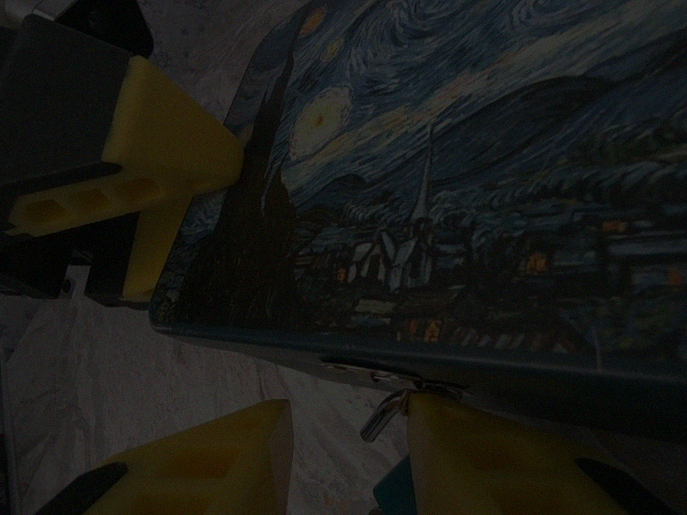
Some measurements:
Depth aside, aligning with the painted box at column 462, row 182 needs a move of 19 millimeters to the right and 53 millimeters up.
